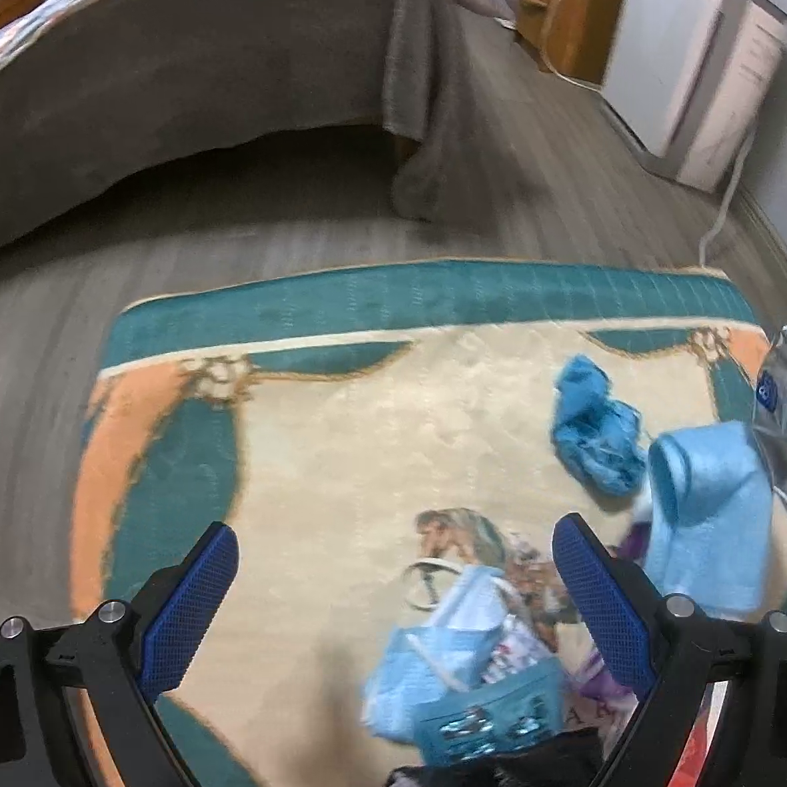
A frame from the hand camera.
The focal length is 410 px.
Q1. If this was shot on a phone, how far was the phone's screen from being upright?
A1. 69 degrees.

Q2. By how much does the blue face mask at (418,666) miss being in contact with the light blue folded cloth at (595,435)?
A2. 7 cm.

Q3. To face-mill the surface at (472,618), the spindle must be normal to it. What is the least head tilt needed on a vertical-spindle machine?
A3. 27 degrees.

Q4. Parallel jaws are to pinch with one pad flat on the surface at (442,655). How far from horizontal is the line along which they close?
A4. 80 degrees.

